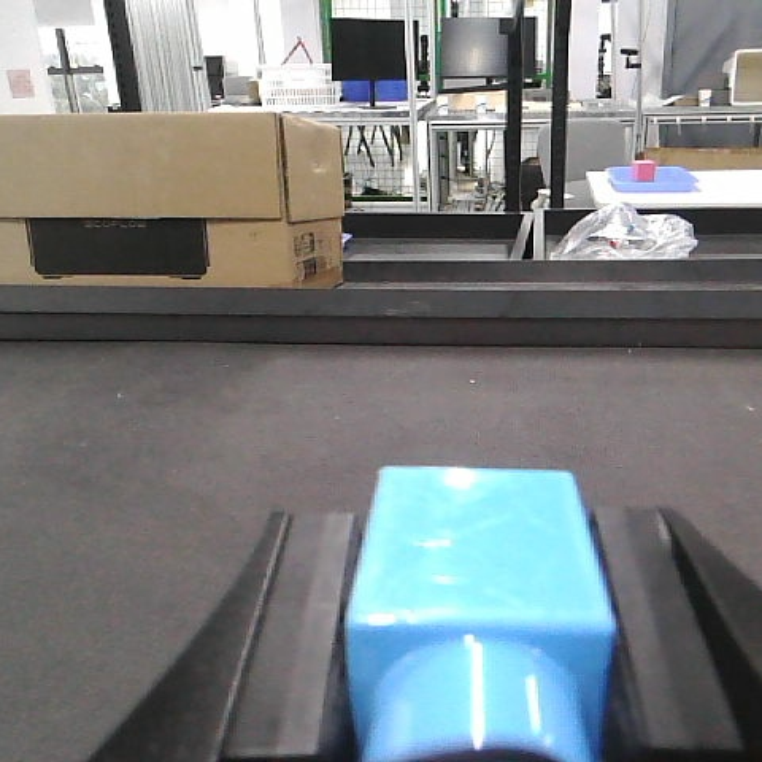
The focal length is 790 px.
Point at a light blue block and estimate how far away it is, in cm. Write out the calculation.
Location: (478, 589)
Endpoints: (346, 614), (616, 614)
Apparent size = 616 − 346 = 270 px
Actual size ≈ 2.9 cm
Depth = focal length × actual size / apparent size = 790 × 2.9 / 270 = 8.5 cm
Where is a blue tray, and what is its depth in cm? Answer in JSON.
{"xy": [653, 178], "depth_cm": 218.5}
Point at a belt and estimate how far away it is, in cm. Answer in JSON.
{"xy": [154, 461], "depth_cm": 74.2}
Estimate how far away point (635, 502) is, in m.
0.654
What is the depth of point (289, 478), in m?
0.707
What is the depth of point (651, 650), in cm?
8.5
